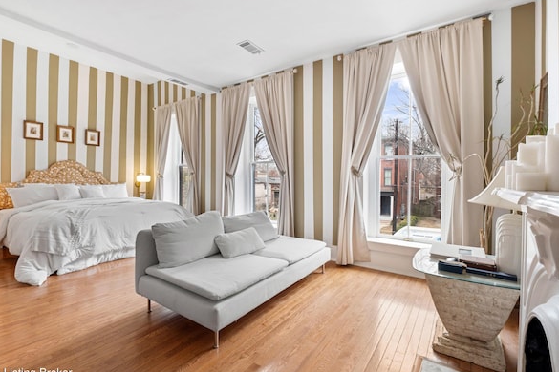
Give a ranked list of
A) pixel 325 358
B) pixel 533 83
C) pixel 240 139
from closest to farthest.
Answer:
pixel 325 358, pixel 533 83, pixel 240 139

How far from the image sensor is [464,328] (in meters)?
1.85

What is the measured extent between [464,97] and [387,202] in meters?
1.50

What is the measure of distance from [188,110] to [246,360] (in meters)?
5.12

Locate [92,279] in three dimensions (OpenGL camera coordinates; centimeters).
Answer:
(-217, -109, -309)

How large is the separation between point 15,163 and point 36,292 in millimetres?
3205

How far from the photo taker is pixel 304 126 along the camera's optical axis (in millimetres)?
4222

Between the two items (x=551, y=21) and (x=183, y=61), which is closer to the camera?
(x=551, y=21)

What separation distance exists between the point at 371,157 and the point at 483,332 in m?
2.41

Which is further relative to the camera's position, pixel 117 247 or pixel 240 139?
pixel 240 139

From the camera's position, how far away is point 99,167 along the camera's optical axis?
5821mm

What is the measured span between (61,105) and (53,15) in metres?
2.79

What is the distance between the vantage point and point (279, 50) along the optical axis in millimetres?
3781

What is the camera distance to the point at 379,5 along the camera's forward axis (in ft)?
9.28

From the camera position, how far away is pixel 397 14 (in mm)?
2986

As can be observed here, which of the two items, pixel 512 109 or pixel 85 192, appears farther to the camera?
pixel 85 192

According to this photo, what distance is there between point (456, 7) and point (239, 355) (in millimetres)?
3769

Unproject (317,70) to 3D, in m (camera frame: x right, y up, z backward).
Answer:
(0.56, 1.72, -4.10)

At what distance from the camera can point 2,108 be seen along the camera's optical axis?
4420mm

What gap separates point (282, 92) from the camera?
437 centimetres

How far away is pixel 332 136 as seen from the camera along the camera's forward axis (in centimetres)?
396

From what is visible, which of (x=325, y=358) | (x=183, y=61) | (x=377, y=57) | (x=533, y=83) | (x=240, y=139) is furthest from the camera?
(x=240, y=139)

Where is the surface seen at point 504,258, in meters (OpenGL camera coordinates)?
(1.41, -0.46, -1.76)
